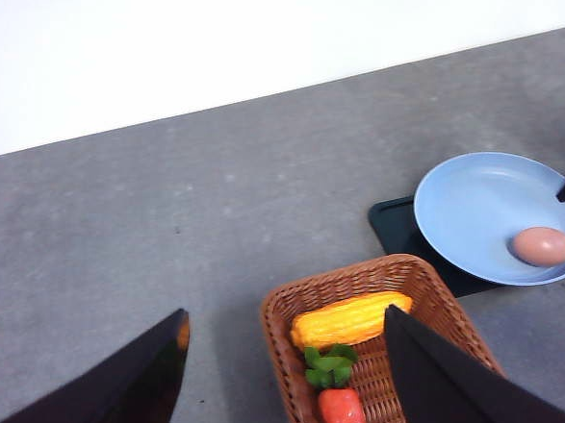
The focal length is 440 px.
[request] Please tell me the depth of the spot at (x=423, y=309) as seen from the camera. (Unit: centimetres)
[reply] I'd estimate 48.3 cm.
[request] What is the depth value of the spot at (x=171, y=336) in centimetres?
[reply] I'd say 10.7 cm.
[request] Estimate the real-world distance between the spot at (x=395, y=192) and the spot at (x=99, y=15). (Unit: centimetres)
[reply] 52.4 cm
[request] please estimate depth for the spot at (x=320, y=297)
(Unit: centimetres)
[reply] Looks like 49.1 cm.
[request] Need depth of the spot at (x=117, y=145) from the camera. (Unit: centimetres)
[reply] Its depth is about 78.4 cm.
